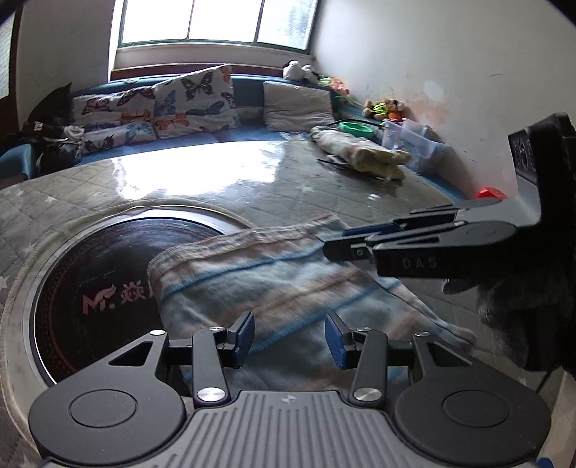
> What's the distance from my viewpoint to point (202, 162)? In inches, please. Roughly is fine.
17 inches
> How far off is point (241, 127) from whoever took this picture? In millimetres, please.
1743 millimetres
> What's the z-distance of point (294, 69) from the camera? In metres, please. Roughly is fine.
1.85 metres
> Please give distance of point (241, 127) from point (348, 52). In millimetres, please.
1433 millimetres
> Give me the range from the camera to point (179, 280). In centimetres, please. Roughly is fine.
18 centimetres
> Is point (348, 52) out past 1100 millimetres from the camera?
yes
